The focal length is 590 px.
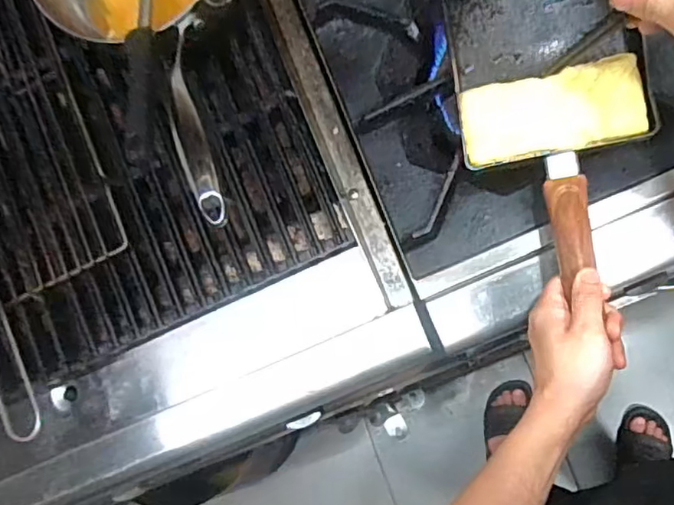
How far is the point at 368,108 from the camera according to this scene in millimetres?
593

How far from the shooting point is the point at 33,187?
0.66 metres

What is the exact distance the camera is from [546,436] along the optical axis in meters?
0.39

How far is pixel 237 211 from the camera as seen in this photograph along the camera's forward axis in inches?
24.02

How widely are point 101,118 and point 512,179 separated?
16.29 inches

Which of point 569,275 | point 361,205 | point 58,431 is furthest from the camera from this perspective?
point 58,431

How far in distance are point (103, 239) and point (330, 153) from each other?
24.1 cm

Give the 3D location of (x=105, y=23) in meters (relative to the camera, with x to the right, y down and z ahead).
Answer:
(-0.213, -0.214, 0.632)

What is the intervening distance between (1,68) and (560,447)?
661mm

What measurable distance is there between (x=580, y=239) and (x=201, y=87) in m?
0.39

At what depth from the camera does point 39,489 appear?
656mm

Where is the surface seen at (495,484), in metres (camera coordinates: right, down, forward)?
(0.114, 0.164, 0.391)

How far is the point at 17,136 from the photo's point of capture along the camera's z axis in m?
0.67

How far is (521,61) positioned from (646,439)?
3.200 feet

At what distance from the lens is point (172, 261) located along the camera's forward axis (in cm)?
62.1

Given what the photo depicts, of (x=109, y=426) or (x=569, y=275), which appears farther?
(x=109, y=426)

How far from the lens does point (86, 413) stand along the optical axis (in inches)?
26.65

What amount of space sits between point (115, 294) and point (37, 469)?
0.21 metres

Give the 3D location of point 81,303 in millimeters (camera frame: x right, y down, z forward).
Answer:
(-250, 56, 636)

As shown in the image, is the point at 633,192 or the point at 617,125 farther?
the point at 633,192

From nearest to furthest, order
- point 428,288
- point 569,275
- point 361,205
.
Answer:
point 569,275 < point 428,288 < point 361,205

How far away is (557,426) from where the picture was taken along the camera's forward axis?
1.295 ft

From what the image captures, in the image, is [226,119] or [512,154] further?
[226,119]
